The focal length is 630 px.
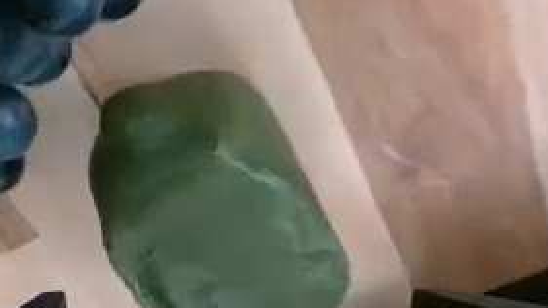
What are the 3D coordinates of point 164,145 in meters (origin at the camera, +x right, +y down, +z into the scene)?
(-0.023, -0.002, 0.133)

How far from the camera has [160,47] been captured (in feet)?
0.489

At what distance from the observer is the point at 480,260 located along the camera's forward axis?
0.203m

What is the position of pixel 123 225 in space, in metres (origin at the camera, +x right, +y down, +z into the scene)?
(-0.032, 0.015, 0.131)

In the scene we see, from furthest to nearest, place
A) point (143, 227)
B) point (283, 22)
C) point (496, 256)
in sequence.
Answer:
1. point (496, 256)
2. point (283, 22)
3. point (143, 227)

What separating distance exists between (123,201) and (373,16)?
73mm

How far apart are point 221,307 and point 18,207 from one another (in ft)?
0.212

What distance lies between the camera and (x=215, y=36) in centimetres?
15.0

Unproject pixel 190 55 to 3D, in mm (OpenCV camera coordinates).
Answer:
(-20, -23, 152)

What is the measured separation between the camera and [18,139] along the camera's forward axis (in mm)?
126

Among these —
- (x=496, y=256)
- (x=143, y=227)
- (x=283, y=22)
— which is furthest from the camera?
(x=496, y=256)

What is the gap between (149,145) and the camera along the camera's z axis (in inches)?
5.30

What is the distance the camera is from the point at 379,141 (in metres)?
0.174

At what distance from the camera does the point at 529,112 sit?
0.582 ft

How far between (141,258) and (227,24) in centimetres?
5.8

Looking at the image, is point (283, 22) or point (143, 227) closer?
point (143, 227)

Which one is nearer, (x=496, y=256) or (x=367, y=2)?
(x=367, y=2)

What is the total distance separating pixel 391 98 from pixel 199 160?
0.061m

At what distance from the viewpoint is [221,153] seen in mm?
127

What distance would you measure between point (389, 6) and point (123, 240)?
0.082 meters

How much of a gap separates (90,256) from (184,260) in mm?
54

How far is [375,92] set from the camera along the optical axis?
0.166 meters
